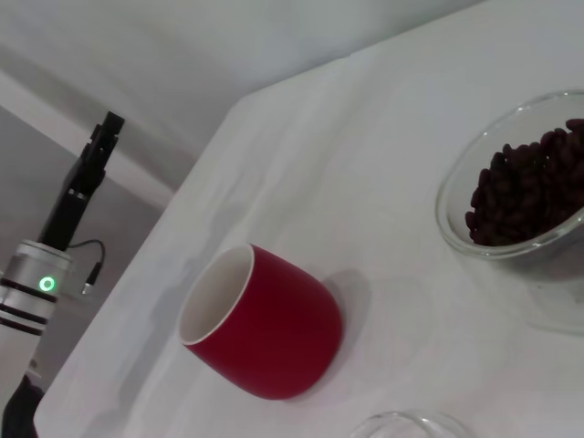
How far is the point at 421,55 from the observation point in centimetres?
52.3

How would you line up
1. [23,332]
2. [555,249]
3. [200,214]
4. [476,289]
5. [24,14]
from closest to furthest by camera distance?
[555,249]
[476,289]
[23,332]
[200,214]
[24,14]

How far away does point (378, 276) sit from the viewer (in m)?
0.384

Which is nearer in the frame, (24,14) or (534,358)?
(534,358)

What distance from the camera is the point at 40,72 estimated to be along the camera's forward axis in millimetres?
1381

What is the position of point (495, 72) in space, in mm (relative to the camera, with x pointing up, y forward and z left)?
(111, 419, -148)

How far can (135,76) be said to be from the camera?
1.094m

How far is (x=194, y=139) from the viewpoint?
1239mm

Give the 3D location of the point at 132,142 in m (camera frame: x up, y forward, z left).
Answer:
(0.212, 1.515, 0.451)

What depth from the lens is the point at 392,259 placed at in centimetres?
38.2

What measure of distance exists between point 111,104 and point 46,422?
0.810 meters

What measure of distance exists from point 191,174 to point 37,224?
0.925m

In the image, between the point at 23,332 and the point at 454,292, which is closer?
the point at 454,292

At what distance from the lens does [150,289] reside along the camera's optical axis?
0.717m

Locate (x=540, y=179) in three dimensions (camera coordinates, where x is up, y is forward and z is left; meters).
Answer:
(0.018, 0.238, -0.103)

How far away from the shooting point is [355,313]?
1.247 ft

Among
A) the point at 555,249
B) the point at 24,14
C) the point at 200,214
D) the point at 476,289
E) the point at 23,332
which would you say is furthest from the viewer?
the point at 24,14

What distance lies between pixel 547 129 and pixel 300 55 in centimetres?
52.8

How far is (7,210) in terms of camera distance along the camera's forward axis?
1549 millimetres

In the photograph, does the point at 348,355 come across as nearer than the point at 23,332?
Yes

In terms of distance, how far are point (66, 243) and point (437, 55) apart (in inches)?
15.71

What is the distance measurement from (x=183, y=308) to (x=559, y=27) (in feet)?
1.074

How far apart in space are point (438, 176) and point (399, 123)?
0.329 feet
